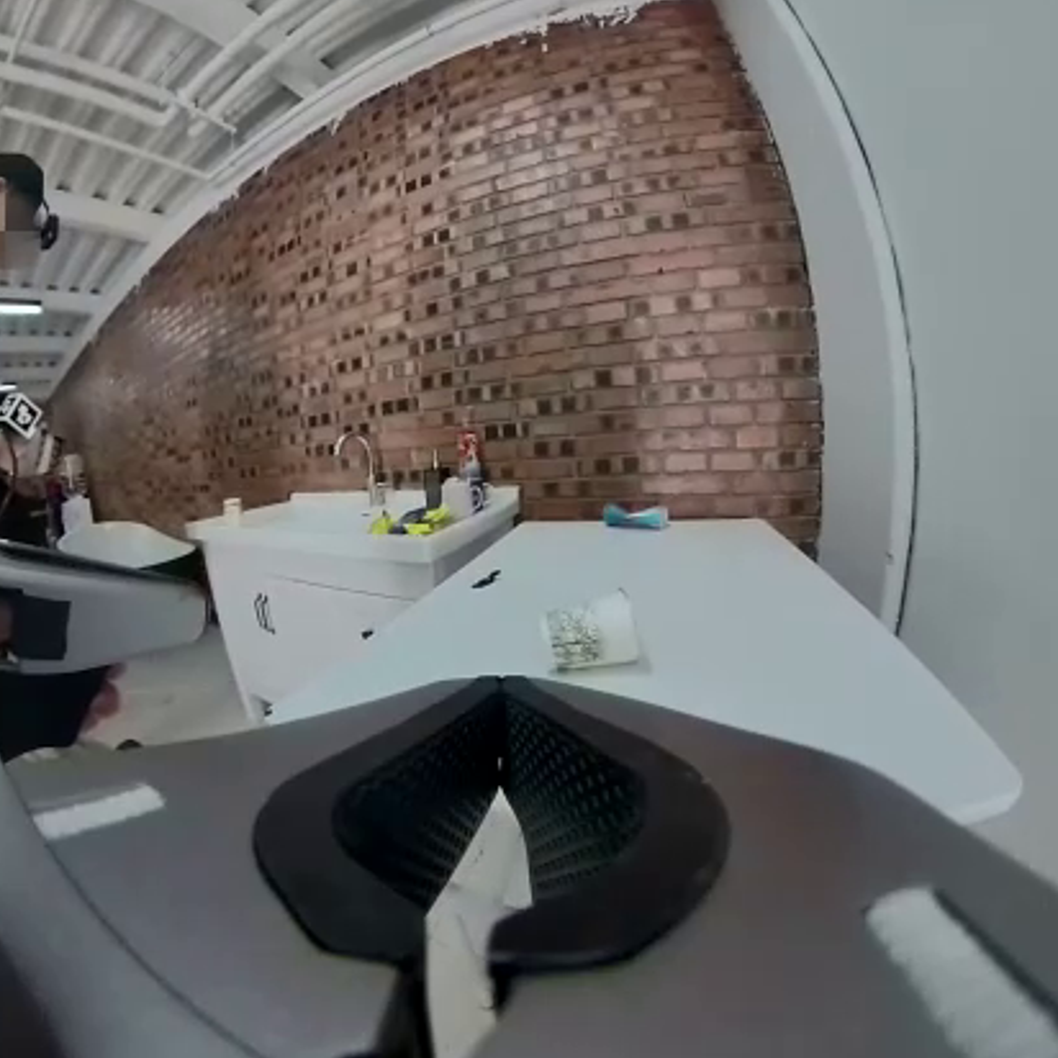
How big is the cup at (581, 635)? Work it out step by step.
True size ≈ 7.9 cm
Endpoints: (547, 642), (632, 625)
Size in pixels = √((632 - 547)² + (642 - 625)²) = 87 px
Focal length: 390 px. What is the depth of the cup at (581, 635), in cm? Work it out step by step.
Depth = focal length · true size / size in pixels = 390 · 7.9 / 87 = 35.4 cm
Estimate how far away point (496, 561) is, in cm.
70.1
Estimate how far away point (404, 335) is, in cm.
121.7
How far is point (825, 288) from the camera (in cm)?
67.5
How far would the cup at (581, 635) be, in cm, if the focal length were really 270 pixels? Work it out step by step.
Depth = focal length · true size / size in pixels = 270 · 7.9 / 87 = 24.5 cm
